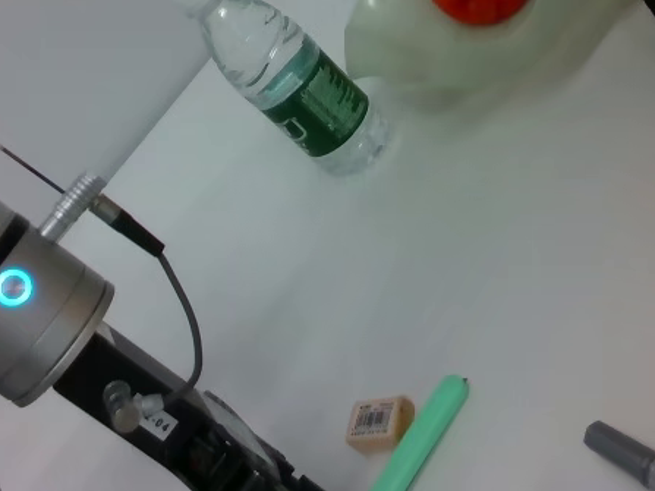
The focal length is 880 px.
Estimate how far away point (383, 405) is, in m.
0.445
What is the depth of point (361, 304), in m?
0.531
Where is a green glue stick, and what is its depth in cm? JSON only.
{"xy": [422, 456], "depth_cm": 41.6}
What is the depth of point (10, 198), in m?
0.936
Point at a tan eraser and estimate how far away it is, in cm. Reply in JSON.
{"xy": [380, 421], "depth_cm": 43.7}
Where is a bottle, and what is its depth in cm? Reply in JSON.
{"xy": [293, 75], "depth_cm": 58.2}
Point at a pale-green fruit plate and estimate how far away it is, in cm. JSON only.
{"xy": [438, 75], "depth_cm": 57.7}
